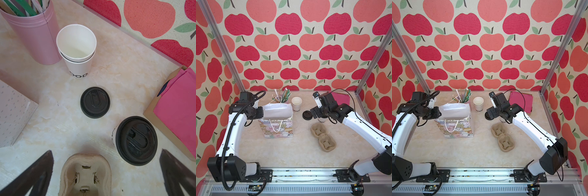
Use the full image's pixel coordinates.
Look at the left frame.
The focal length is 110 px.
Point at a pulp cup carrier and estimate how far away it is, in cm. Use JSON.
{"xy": [85, 173], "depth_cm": 26.3}
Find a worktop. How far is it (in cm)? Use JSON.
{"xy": [66, 127], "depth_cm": 31.0}
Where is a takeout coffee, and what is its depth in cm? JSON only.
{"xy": [136, 141], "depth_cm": 21.2}
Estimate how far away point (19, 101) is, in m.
0.224
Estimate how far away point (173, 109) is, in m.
0.334
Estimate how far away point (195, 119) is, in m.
0.340
